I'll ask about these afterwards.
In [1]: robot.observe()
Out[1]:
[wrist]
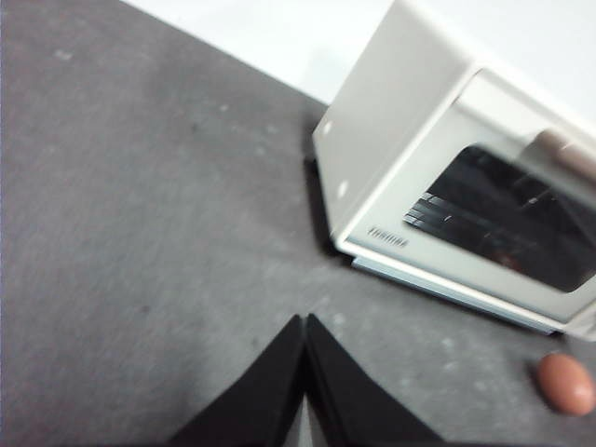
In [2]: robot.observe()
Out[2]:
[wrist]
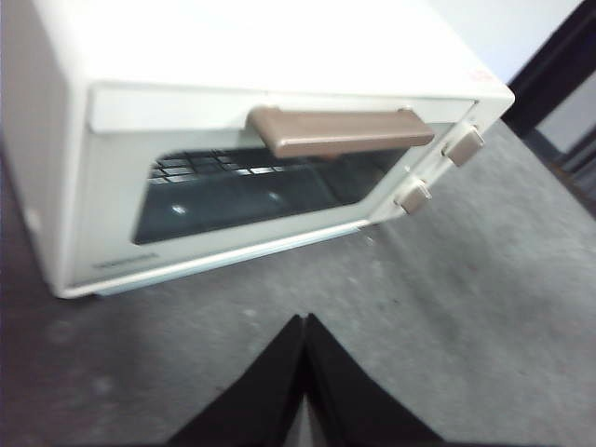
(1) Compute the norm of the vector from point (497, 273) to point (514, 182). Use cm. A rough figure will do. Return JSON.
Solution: {"estimate_cm": 28}
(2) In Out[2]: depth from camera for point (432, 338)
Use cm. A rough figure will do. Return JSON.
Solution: {"estimate_cm": 45}
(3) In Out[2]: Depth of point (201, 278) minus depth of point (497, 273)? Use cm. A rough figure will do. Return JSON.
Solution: {"estimate_cm": -21}
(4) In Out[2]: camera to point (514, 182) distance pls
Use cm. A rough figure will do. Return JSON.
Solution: {"estimate_cm": 79}
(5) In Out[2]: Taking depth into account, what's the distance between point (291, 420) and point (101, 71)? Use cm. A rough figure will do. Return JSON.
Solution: {"estimate_cm": 14}
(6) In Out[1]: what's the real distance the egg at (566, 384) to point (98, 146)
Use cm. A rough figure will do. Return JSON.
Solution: {"estimate_cm": 47}
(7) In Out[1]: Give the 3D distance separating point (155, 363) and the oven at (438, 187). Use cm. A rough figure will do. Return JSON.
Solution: {"estimate_cm": 24}
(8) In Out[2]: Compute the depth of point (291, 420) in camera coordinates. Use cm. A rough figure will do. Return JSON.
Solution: {"estimate_cm": 10}
